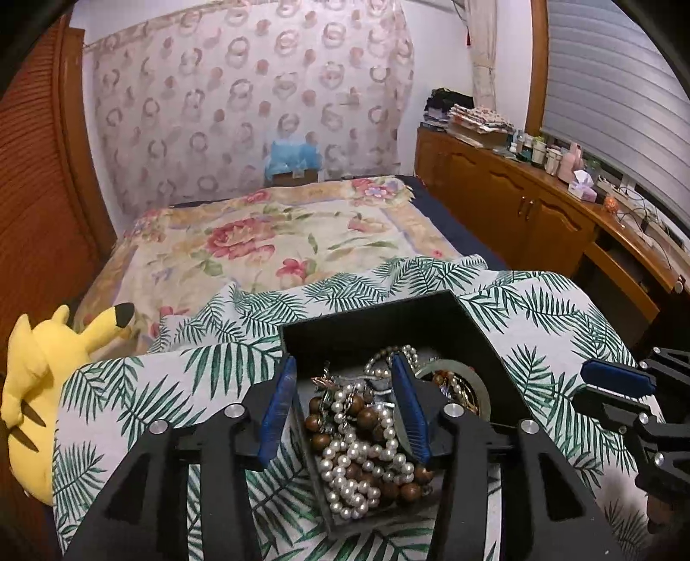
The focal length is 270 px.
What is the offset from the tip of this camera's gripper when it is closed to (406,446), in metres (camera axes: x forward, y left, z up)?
(0.010, -0.038, -0.059)

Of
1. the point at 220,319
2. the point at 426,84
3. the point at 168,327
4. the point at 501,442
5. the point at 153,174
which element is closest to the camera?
the point at 501,442

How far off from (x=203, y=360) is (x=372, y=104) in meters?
1.978

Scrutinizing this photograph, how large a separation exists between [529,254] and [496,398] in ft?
4.349

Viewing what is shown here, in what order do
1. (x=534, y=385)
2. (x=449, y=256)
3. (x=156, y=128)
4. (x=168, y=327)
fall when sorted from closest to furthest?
(x=534, y=385) → (x=168, y=327) → (x=449, y=256) → (x=156, y=128)

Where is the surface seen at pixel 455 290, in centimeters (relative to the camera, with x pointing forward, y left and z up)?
(47.7, -21.2, 0.7)

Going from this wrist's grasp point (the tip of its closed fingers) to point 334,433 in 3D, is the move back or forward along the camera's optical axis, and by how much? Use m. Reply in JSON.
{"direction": "forward", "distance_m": 0.026}

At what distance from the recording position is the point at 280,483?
13.9 centimetres

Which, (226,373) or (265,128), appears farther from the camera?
(265,128)

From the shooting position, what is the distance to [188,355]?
8.12 inches

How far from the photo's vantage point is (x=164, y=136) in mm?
1257

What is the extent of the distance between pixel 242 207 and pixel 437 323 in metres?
1.091

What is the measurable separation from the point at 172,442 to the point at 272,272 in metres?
0.714

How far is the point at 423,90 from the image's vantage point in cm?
154.5

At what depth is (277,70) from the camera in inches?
48.97

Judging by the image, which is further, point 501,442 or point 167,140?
point 167,140

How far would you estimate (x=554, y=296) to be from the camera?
0.273 meters

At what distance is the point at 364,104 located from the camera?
60.63 inches

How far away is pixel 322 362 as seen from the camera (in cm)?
18.8

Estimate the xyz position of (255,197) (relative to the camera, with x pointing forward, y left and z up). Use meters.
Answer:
(1.126, 0.416, 0.447)

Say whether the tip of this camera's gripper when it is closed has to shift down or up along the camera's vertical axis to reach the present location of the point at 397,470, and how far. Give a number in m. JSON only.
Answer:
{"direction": "down", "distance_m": 0.072}

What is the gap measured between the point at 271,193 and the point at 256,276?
23.63 inches

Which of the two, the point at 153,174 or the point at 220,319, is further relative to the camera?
the point at 153,174

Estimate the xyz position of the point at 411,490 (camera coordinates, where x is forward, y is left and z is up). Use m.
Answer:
(0.123, -0.040, -0.118)

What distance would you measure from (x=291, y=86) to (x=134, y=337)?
1.732 m

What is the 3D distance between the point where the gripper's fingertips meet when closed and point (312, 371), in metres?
0.067

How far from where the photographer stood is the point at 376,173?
189.9cm
